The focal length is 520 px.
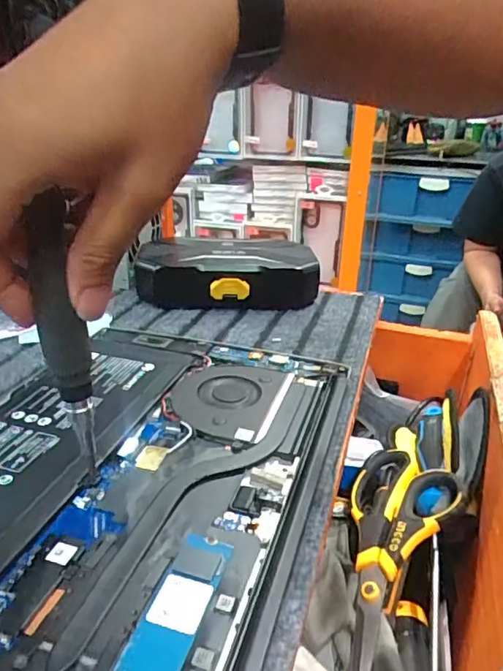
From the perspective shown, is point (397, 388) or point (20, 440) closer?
point (20, 440)

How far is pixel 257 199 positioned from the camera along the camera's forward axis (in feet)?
3.56

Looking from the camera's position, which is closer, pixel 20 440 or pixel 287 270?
pixel 20 440

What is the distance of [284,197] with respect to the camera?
1.07 metres

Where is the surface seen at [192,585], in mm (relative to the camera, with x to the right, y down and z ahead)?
(-24, 103, 214)

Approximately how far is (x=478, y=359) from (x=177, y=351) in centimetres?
32.4

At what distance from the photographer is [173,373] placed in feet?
1.23

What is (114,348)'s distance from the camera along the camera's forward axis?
0.40 meters

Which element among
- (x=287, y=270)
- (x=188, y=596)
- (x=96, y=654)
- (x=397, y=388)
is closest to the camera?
(x=96, y=654)

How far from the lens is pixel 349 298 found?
1.844 ft

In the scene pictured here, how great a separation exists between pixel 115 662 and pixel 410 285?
222.6cm

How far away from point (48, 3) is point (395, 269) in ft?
6.16

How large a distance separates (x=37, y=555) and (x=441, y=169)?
6.932ft

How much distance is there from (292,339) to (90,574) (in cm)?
28.7

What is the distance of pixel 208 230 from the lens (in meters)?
1.11

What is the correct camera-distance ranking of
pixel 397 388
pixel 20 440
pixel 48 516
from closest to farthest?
pixel 48 516, pixel 20 440, pixel 397 388

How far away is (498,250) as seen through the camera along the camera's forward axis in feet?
5.02

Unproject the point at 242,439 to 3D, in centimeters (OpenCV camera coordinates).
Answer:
(-0.5, 6.1, 30.4)

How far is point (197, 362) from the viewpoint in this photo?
38.9cm

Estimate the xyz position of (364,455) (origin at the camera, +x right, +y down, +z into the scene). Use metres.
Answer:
(0.105, 0.111, 0.484)

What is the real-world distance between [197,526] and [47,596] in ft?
0.23

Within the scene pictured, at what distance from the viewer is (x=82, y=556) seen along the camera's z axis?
0.737ft
